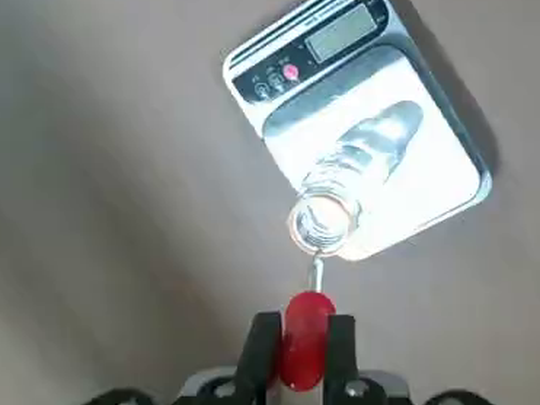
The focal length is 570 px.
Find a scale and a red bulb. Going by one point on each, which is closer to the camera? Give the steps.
Scale: pixel (325, 69), depth ≈ 43.9 cm
Red bulb: pixel (309, 309), depth ≈ 16.2 cm
Depths: 16.2 < 43.9
Closer: red bulb
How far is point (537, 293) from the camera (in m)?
0.480
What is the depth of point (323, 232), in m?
0.357
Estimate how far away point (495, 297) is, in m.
0.488
